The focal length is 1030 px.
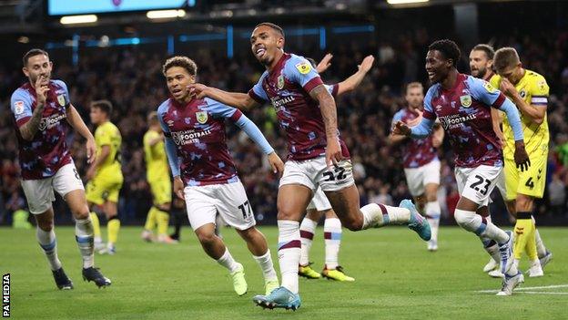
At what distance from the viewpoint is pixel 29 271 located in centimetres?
1387

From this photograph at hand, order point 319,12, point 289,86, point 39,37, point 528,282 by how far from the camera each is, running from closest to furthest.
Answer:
point 289,86, point 528,282, point 319,12, point 39,37

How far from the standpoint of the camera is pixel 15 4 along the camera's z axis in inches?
1410

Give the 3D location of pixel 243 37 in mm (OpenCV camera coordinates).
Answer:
(-1576, -4744, 39938)

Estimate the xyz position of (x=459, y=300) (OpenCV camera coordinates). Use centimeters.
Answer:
(158, 127, 927)

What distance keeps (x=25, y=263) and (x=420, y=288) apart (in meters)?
6.99

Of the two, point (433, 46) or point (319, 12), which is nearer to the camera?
point (433, 46)

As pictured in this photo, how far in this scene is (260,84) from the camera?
366 inches

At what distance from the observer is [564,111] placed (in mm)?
26703

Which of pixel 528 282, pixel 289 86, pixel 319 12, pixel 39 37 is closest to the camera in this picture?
pixel 289 86

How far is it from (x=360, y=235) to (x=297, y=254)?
44.3ft

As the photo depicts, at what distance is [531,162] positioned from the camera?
11.2 metres

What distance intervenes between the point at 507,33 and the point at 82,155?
13981mm

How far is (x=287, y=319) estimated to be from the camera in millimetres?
8219

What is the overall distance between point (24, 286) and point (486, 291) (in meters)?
5.21

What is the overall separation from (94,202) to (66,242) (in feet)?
9.73

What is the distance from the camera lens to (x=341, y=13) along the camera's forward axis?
1255 inches

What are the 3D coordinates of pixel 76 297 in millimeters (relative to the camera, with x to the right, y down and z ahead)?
(-2110, 1394, 10414)

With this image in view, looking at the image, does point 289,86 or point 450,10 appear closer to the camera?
point 289,86

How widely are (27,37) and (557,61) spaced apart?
19943mm

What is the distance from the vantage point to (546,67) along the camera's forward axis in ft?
94.4

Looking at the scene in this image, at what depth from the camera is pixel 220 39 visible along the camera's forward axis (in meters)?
40.4

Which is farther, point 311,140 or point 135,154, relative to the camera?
point 135,154
